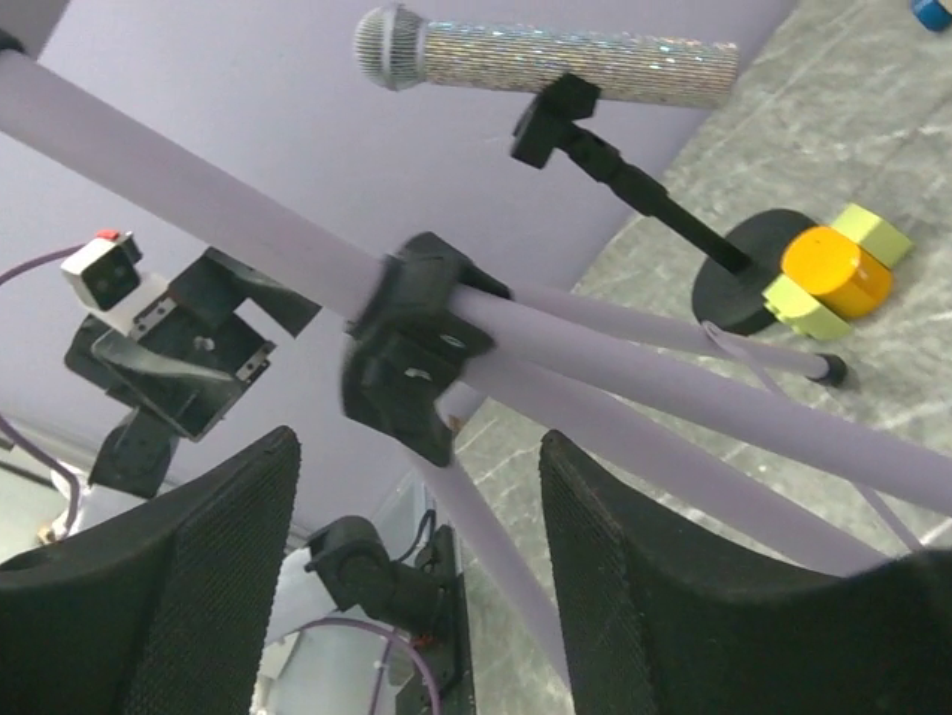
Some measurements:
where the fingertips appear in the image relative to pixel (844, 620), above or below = above
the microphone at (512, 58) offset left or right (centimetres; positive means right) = +5
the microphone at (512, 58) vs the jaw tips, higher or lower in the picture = higher
